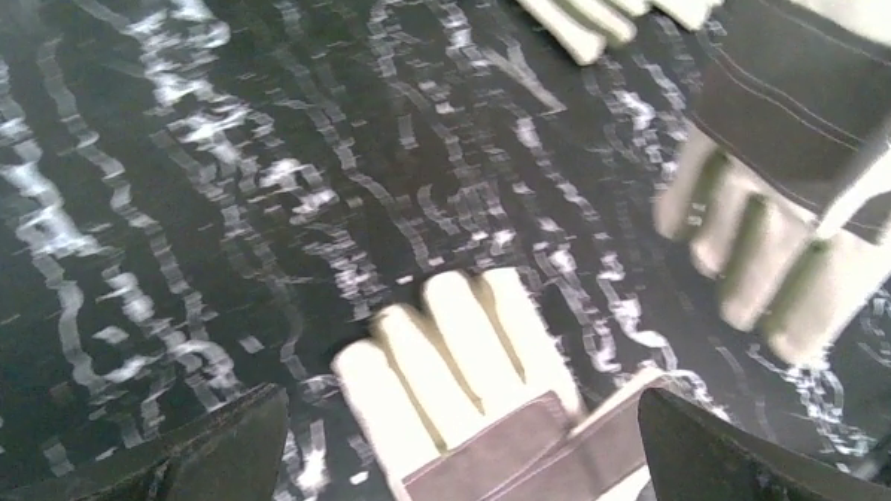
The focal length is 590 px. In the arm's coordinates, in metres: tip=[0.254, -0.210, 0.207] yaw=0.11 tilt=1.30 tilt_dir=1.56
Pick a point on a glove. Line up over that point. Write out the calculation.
Glove: at (517, 485)
Going straight down, the gripper lands at: (328, 493)
Gap right in the picture ≈ 0.110 m
Gap up in the picture ≈ 0.010 m
Picture right, in the arm's axes = (cos(yaw), sin(yaw)) = (cos(0.11), sin(0.11)) = (0.994, 0.110)
Picture up, in the arm's axes = (-sin(yaw), cos(yaw)) = (-0.110, 0.994)
Move = gap right × picture right + gap up × picture up = 0.110 × (0.994, 0.110) + 0.010 × (-0.110, 0.994) = (0.108, 0.022) m
Goal = tip + move = (0.254, -0.210) + (0.108, 0.022) = (0.362, -0.188) m
Distance to move = √(0.108² + 0.022²) = 0.110 m
Lined up to begin with (within 0.02 m)? 0.110 ≥ 0.02, so no
